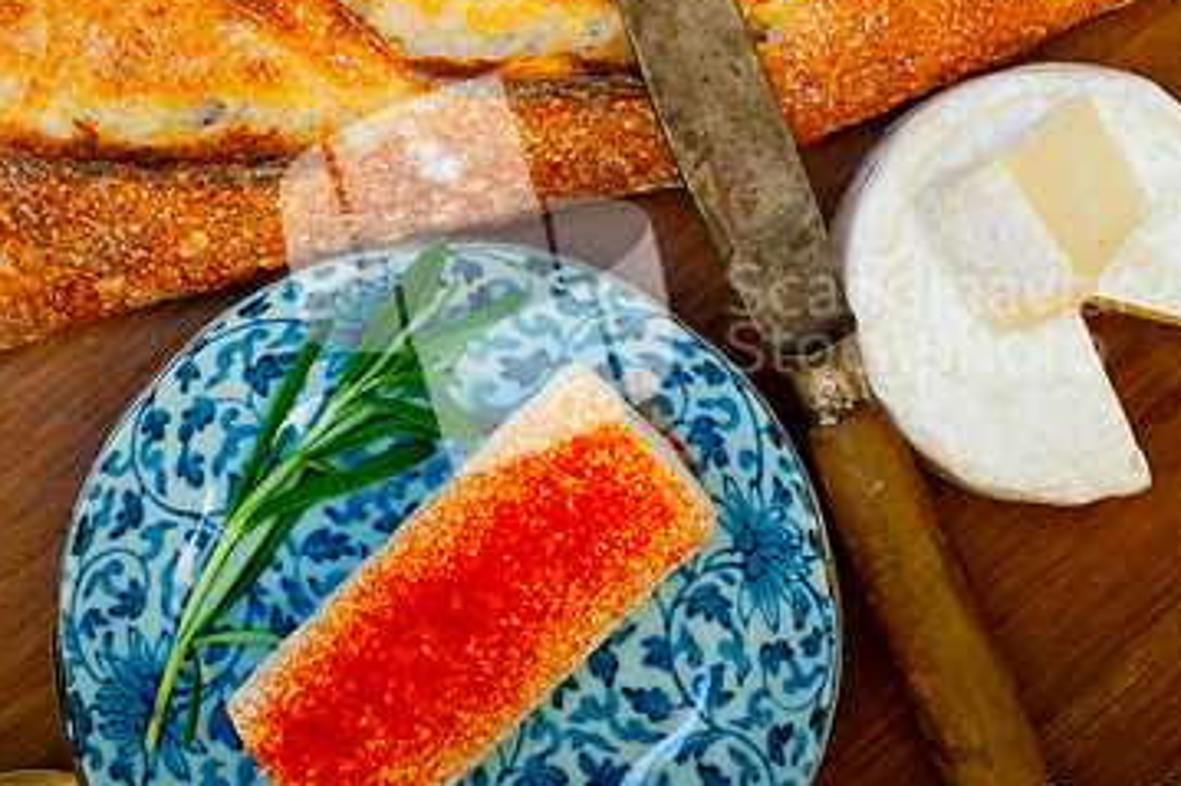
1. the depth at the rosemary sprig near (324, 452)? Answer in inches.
It's 11 in away.
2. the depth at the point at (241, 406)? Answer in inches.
It's 11 in away.
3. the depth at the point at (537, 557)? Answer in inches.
It's 10 in away.
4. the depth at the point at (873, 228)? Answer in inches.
It's 11 in away.
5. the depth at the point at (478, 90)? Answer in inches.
It's 11 in away.
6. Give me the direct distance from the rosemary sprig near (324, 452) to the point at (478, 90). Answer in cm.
Around 10 cm, point to point.
